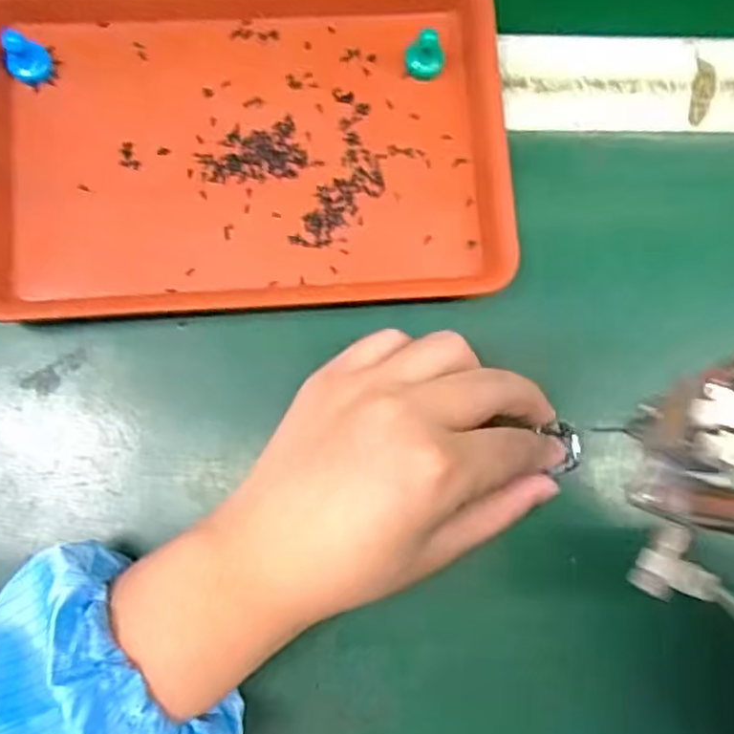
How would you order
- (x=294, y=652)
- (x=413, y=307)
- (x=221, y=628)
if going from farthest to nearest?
1. (x=413, y=307)
2. (x=294, y=652)
3. (x=221, y=628)

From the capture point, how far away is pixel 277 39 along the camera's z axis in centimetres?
33.9

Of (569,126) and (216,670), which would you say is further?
(569,126)

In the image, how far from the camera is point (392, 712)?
0.308 metres

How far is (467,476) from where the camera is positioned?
246 millimetres

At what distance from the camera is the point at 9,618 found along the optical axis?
0.826 ft

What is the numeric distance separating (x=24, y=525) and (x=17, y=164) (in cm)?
16.1

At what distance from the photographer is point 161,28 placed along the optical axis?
338 millimetres

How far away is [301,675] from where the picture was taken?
0.962ft

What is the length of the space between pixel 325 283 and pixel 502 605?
16.8 cm

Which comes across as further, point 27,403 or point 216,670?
point 27,403

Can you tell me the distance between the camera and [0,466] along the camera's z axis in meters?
0.305

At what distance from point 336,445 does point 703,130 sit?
250 mm

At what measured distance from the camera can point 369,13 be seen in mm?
340

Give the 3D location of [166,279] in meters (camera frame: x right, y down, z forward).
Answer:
(-0.091, -0.039, 0.318)

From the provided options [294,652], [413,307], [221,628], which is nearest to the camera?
[221,628]

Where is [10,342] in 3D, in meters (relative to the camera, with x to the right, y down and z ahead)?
(-0.160, -0.011, 0.315)

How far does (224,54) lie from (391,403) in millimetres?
198

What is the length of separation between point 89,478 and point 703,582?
24.5cm

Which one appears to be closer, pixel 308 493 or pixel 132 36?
pixel 308 493

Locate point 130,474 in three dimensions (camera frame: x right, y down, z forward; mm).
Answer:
(-105, 48, 310)

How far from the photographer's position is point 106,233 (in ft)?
1.045

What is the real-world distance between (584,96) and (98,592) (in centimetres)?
31.2
